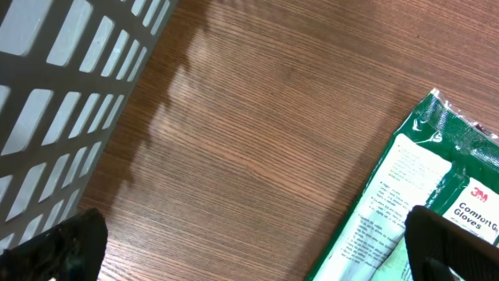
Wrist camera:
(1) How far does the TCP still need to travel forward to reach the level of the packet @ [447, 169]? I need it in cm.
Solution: 13.2 cm
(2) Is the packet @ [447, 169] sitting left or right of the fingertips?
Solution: Right
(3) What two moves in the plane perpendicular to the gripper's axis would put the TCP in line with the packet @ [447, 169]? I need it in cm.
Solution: 16.4 cm right, then 7.2 cm down
